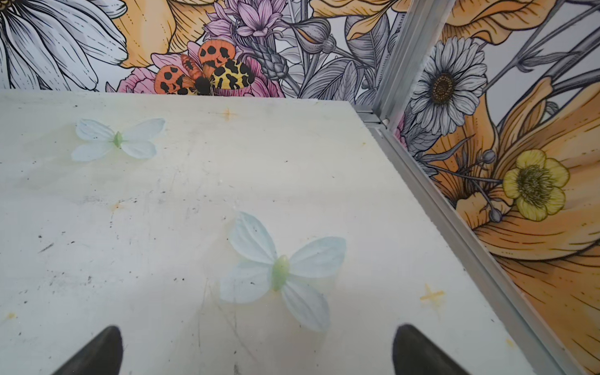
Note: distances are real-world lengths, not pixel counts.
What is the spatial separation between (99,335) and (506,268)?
392 millimetres

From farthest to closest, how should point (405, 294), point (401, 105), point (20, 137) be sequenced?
1. point (401, 105)
2. point (20, 137)
3. point (405, 294)

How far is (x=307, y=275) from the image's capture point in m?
0.227

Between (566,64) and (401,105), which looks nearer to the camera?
(566,64)

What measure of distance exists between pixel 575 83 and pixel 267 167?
287mm

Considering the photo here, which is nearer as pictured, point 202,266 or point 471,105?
point 202,266

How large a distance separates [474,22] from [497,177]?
0.580 ft

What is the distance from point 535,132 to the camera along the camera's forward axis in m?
0.311

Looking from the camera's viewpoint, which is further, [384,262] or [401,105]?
[401,105]

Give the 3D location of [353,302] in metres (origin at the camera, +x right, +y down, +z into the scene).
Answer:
(0.039, 0.082, 0.221)

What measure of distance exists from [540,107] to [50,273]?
452 mm

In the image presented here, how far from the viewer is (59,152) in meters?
0.260

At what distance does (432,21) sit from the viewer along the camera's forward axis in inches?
16.20

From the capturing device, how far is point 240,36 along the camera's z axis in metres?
0.384

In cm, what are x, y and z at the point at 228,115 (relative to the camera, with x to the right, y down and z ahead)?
(-10.1, -9.3, 37.1)

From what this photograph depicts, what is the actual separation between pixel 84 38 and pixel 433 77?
0.489 m

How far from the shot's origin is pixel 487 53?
0.351 metres

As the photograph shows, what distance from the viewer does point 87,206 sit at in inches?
8.76

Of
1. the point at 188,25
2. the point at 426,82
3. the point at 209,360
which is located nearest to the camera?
the point at 209,360

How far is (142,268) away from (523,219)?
37.3cm

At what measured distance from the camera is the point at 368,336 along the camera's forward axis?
0.672 feet

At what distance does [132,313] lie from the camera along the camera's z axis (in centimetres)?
17.4

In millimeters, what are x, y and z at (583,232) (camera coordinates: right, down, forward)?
(242, 36, 282)
